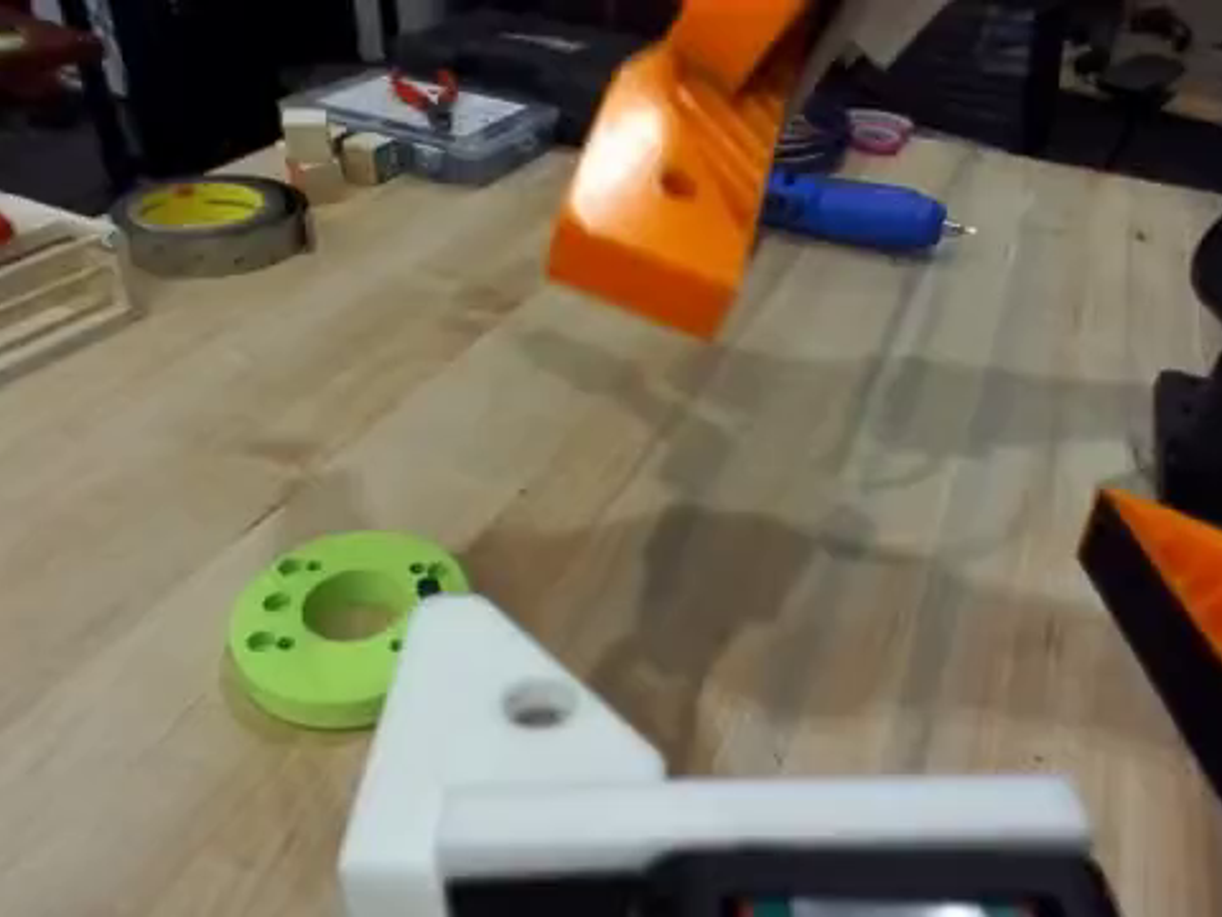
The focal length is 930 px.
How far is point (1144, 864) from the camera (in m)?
0.309
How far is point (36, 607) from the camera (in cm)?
36.4
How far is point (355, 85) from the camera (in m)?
0.803
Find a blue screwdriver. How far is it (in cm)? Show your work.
Pixel: (866, 215)
Opposite edges: (865, 244), (873, 184)
Span in the image = √((873 - 865)² + (244 - 184)²) = 61 px
Real span ≈ 4.3 cm
Distance from the camera = focal length × real span / span in the image = 930 × 4.3 / 61 = 65.6 cm
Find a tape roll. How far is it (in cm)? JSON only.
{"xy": [222, 225], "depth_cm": 58.1}
